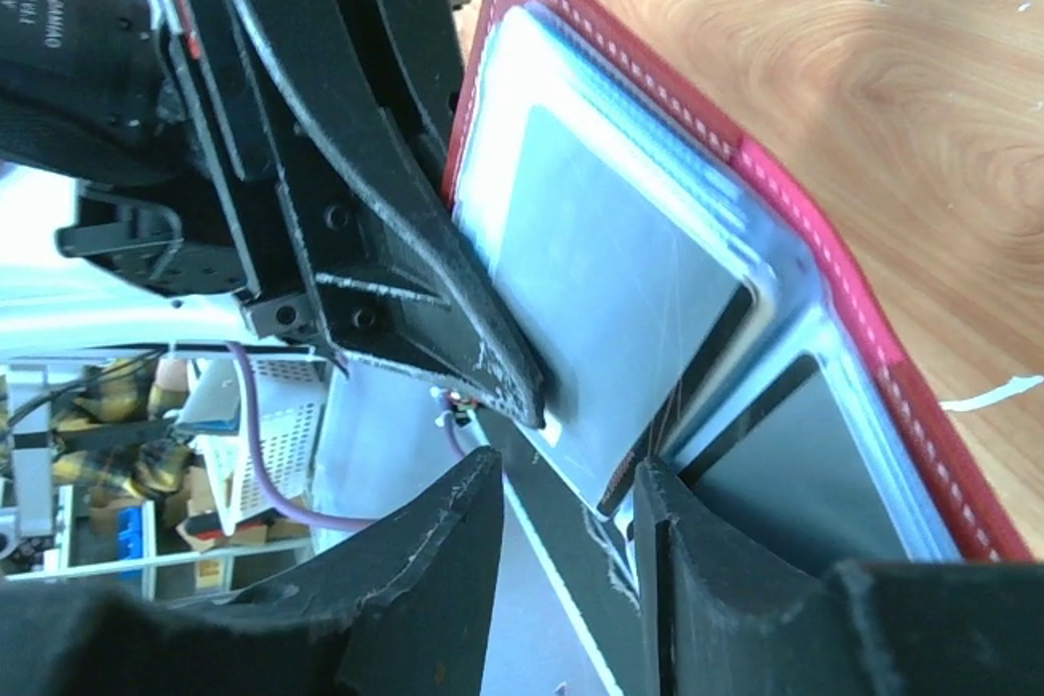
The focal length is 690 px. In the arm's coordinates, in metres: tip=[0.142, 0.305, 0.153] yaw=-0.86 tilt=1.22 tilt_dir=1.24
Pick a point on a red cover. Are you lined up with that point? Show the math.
Red cover: pixel (988, 540)
Spot straight below the gripper: (599, 461)
Offset right in the picture ~ 0.081 m
Offset up in the picture ~ -0.008 m
Picture right, in the arm's axes = (cos(yaw), sin(yaw)) = (cos(-0.86), sin(-0.86)) = (0.652, -0.758)
Picture up, in the arm's axes = (-sin(yaw), cos(yaw)) = (0.758, 0.652)
Move = offset right * picture right + offset up * picture up = 0.081 * (0.652, -0.758) + (-0.008) * (0.758, 0.652) = (0.047, -0.067) m
Target = tip + move = (0.142, 0.305) + (0.047, -0.067) = (0.189, 0.238) m
Distance to move = sqrt(0.047**2 + (-0.067)**2) = 0.082 m
Lined up (within 0.02 m)? 0.082 >= 0.02, so no
